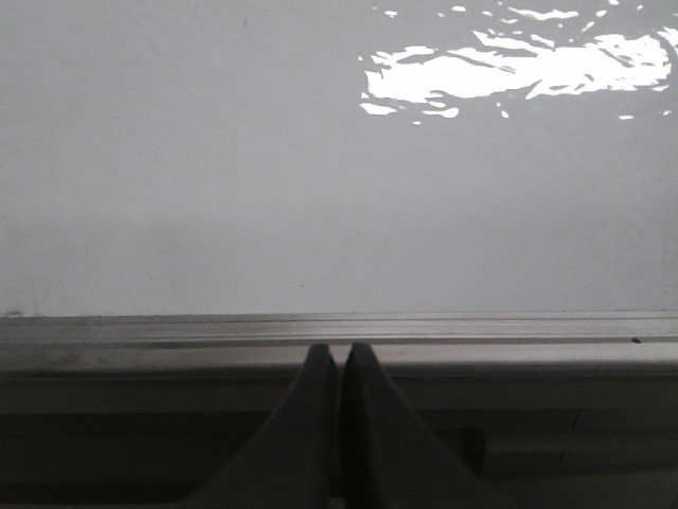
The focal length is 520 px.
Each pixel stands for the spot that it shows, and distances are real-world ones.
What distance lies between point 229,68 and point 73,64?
0.191 feet

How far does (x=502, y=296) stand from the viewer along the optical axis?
0.18 meters

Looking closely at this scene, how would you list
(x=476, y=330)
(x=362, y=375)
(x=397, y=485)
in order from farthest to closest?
(x=476, y=330) > (x=362, y=375) > (x=397, y=485)

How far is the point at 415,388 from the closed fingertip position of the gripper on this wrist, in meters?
0.07

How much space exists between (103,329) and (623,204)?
18.8 cm

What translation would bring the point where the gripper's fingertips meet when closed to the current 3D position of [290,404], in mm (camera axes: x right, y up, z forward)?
(-8, 5, -31)

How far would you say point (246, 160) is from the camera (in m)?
0.19

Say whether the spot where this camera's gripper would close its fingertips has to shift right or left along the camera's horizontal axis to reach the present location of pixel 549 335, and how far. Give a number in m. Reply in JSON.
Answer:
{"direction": "right", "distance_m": 0.072}

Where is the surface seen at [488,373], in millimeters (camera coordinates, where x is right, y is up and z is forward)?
(50, -47, 176)

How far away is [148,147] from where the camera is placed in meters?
0.19

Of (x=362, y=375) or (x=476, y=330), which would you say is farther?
(x=476, y=330)

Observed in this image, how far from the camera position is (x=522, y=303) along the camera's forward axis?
18.3 centimetres

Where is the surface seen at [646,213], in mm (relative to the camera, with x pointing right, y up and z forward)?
(109, 7, 186)

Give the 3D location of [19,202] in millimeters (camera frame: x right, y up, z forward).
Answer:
(-115, 11, 190)

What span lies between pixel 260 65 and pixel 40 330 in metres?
0.12

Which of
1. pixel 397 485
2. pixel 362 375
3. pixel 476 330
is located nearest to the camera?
pixel 397 485

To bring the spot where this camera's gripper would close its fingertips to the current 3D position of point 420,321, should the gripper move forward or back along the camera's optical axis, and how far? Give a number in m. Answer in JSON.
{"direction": "forward", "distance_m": 0.067}

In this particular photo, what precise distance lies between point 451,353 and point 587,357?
0.04m

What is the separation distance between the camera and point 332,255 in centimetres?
18.7

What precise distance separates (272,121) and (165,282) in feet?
0.23

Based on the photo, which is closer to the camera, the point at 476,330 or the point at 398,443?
the point at 398,443

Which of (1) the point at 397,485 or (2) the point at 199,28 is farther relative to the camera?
(2) the point at 199,28

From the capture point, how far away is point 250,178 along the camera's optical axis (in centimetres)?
19.1

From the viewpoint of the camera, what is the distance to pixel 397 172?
7.50 inches

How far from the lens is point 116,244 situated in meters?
0.19

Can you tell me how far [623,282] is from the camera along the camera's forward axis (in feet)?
0.60
